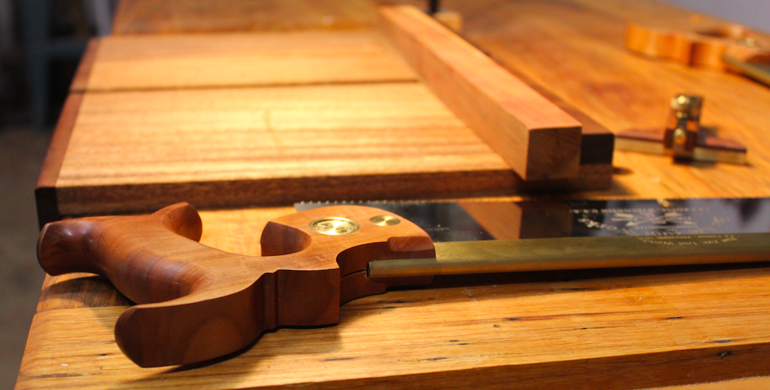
The camera sees the saw handle cheek @ (219, 280) at a depth of 14 inches.
The estimated length of the saw handle cheek @ (219, 280) is 5 inches.
